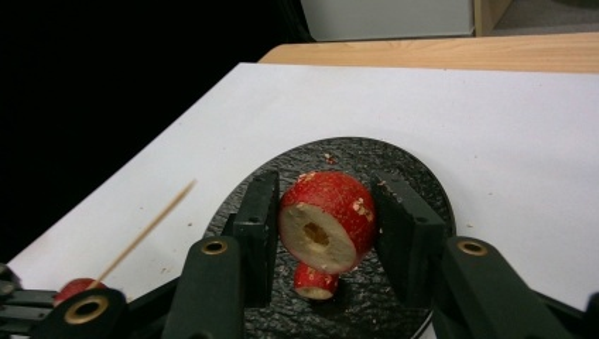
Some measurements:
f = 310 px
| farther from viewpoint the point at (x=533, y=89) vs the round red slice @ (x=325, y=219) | point at (x=533, y=89) |
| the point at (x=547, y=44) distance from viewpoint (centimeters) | 32 |
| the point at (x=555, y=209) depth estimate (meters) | 0.19 |
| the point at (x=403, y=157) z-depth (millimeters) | 247 |
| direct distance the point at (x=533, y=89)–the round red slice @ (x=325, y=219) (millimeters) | 276 |
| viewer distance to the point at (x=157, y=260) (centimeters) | 32 |
